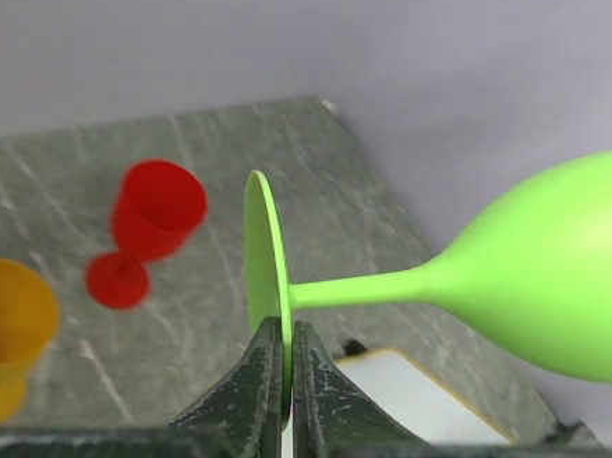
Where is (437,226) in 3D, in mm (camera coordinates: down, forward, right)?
(-4, 996, 237)

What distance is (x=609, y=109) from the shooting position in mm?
763

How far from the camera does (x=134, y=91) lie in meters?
0.73

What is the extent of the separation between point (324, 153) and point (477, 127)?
25.5cm

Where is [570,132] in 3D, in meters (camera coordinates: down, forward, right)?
(-0.139, 0.805, 0.384)

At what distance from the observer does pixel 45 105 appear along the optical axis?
25.63 inches

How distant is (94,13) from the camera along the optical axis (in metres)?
0.58

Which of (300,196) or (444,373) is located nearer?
(444,373)

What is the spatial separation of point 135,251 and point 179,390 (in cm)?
16.8

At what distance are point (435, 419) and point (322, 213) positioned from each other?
37.0 centimetres

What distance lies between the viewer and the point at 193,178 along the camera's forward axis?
21.27 inches

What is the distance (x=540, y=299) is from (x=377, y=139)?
90.4cm

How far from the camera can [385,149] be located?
1031 mm

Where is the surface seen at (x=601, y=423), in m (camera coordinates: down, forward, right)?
(0.319, 0.876, 0.484)

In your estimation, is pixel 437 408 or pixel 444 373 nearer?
pixel 437 408

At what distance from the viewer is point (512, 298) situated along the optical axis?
0.16m

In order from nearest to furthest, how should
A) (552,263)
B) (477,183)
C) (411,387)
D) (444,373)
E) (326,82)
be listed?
(552,263) < (411,387) < (444,373) < (477,183) < (326,82)

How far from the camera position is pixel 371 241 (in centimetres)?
88.5

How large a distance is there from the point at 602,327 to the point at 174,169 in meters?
0.45

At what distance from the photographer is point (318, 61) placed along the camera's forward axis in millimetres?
947

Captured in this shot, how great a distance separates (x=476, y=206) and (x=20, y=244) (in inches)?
27.42

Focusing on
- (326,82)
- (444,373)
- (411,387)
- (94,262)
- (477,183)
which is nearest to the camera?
(94,262)

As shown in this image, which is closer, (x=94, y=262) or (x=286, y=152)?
(x=94, y=262)
